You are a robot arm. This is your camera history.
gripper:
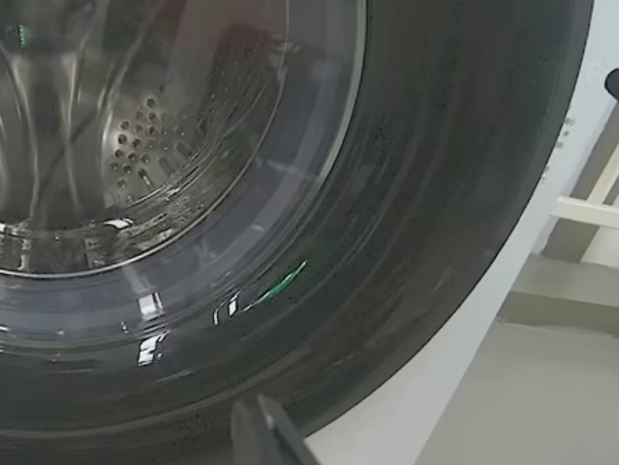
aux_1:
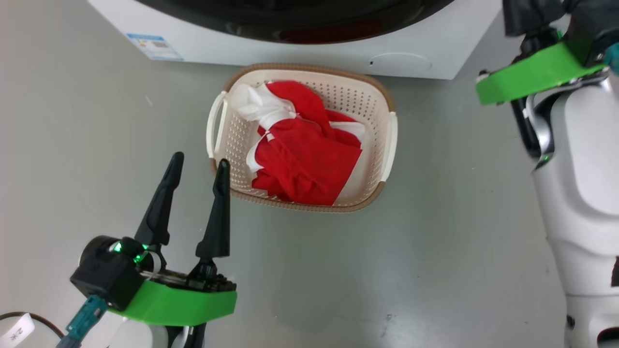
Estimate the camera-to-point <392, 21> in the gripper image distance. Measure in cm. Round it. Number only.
35
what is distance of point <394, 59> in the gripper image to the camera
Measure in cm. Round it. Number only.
36
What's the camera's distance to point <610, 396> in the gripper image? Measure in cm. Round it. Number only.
139
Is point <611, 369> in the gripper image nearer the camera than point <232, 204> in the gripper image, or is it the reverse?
point <232, 204> in the gripper image
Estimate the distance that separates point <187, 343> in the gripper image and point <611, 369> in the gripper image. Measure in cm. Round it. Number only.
131
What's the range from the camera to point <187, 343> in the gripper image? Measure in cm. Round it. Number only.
39
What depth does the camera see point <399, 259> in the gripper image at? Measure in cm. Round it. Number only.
39
